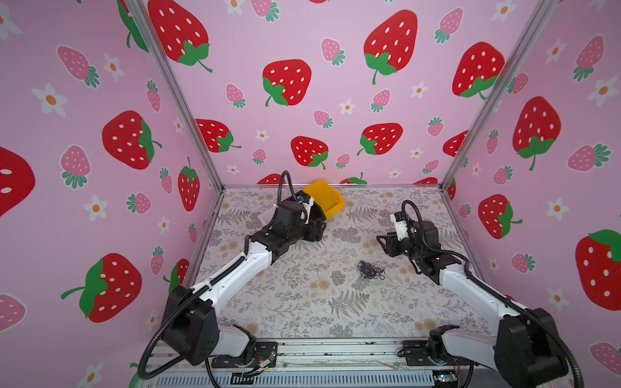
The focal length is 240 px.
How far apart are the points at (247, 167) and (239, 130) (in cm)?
21.0
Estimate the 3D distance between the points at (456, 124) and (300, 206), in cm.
82.1
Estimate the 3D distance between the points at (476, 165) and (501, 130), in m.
0.17
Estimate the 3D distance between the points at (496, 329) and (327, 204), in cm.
80.7
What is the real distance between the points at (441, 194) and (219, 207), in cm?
111.8
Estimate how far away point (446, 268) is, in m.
0.59
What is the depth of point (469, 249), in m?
1.05
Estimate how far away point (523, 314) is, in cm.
43.9
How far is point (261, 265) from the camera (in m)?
0.55
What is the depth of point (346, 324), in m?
0.81
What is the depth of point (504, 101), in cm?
88.4
